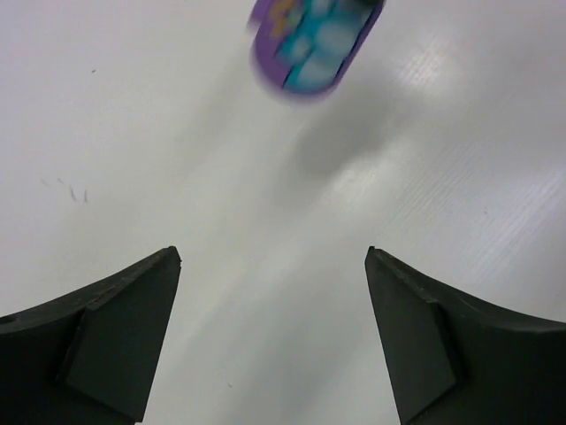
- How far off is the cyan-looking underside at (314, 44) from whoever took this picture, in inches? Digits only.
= 5.4
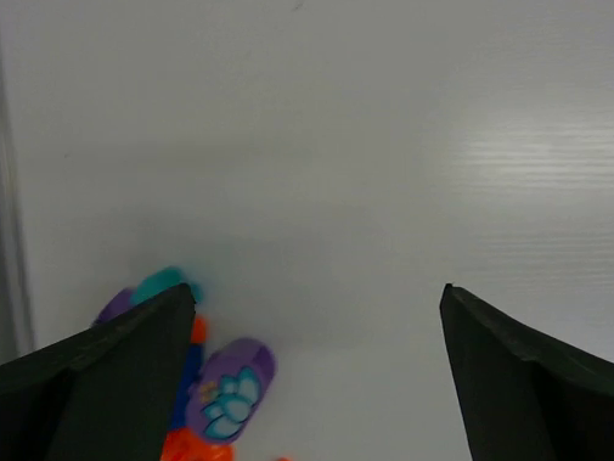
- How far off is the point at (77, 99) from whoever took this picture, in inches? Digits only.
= 12.3
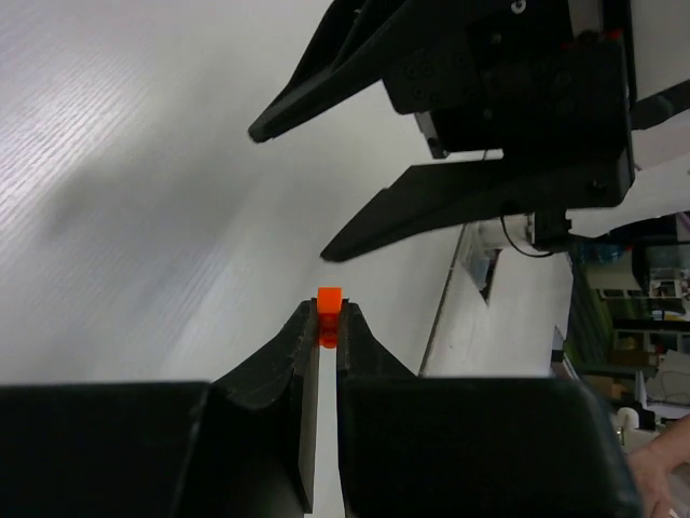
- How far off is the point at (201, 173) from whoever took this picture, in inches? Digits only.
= 12.3
